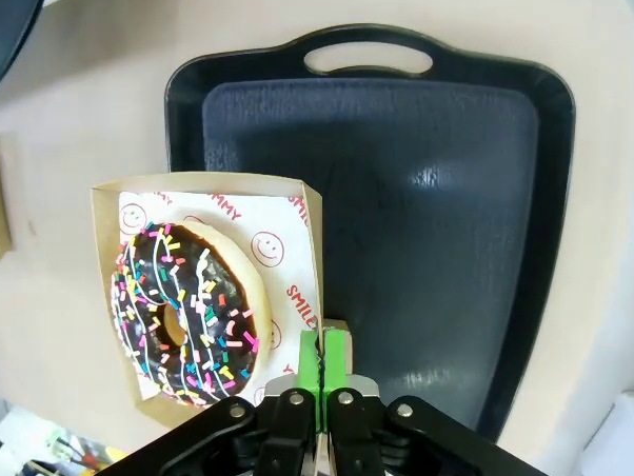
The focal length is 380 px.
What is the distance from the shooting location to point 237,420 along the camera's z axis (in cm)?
9.1

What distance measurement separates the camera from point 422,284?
0.945 feet

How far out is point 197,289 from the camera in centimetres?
15.0

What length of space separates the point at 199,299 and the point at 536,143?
0.243m

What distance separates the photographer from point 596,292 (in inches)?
10.53

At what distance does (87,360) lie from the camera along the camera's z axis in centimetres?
39.9

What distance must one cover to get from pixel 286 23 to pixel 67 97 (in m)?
0.219

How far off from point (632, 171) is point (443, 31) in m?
0.188

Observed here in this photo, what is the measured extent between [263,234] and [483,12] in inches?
8.67

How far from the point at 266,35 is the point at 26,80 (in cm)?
26.9

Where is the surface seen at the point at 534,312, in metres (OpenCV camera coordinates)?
(0.169, 0.056, 0.260)

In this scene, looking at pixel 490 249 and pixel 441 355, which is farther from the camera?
pixel 441 355

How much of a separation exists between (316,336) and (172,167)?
18.7 centimetres

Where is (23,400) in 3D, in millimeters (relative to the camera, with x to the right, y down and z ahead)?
(-517, 281, 485)

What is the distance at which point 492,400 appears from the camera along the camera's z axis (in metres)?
0.307

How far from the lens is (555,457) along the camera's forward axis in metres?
1.352

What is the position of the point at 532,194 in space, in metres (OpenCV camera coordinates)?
(0.159, -0.033, 0.251)

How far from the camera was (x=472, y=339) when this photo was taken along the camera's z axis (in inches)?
11.70

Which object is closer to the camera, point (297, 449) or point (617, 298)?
point (297, 449)

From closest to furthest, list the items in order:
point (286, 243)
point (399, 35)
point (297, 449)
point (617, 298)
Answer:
point (297, 449), point (286, 243), point (399, 35), point (617, 298)

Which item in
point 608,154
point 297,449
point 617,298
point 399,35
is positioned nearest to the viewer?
point 297,449

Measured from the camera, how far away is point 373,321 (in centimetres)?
30.5

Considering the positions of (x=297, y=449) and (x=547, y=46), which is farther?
(x=547, y=46)
